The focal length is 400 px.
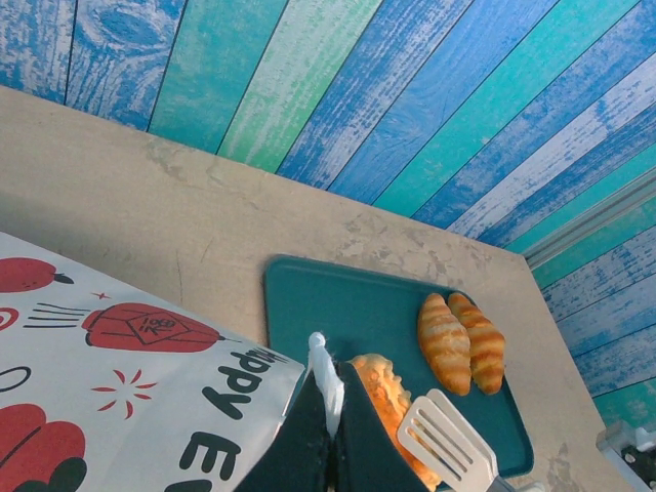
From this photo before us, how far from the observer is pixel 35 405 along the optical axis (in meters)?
0.193

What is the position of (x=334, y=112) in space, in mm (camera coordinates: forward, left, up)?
(556, -7, 187)

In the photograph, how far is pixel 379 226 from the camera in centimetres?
66.6

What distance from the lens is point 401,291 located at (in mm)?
593

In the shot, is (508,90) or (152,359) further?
(508,90)

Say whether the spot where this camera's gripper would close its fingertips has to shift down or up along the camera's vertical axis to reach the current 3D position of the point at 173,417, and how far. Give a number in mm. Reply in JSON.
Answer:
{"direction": "down", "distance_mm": 57}

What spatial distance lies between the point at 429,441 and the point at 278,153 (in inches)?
16.88

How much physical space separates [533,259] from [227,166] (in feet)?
2.394

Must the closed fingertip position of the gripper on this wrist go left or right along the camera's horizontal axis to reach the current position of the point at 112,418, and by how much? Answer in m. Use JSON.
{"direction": "left", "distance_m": 0.111}

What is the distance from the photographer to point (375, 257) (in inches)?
24.13

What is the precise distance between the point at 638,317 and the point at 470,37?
23.99 inches

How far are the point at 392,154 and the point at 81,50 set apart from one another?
1.402 ft

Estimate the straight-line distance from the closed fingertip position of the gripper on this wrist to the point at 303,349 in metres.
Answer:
0.360

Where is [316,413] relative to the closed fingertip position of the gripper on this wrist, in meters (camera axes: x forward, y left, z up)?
(-0.026, 0.003, 0.004)

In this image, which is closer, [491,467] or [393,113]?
[491,467]

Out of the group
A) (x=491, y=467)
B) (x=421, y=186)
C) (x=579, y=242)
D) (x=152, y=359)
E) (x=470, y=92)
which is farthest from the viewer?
(x=579, y=242)

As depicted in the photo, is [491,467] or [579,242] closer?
[491,467]

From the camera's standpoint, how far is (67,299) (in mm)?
254

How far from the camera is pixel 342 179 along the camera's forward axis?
26.00 inches

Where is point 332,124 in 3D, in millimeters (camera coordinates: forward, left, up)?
(571, -4, 174)

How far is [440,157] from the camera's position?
65.5 cm

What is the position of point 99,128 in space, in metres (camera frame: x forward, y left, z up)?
(0.473, 0.274, 0.140)

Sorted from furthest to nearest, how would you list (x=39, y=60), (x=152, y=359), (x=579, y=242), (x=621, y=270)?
(x=579, y=242) → (x=621, y=270) → (x=39, y=60) → (x=152, y=359)

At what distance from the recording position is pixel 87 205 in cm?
40.9

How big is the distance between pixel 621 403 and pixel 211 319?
0.762 metres

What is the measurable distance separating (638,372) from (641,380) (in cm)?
1.4

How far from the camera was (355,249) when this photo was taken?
0.599 m
